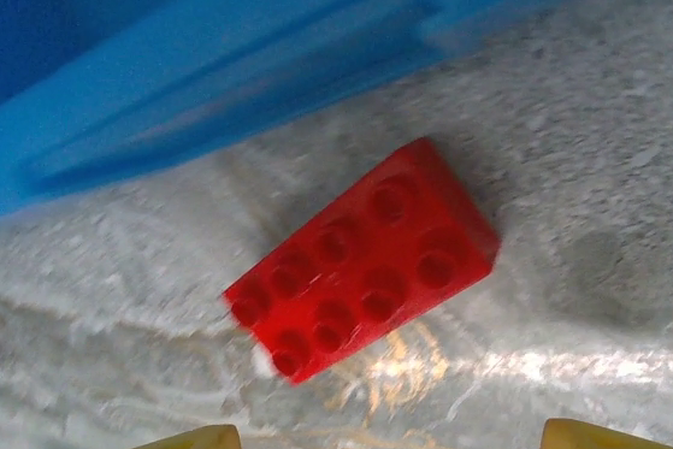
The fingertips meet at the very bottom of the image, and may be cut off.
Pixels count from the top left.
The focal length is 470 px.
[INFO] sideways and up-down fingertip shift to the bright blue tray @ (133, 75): 4 centimeters to the left, then 7 centimeters up
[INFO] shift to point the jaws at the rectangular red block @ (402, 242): 0 centimeters to the right, then 3 centimeters up
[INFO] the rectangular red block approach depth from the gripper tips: 2 centimeters
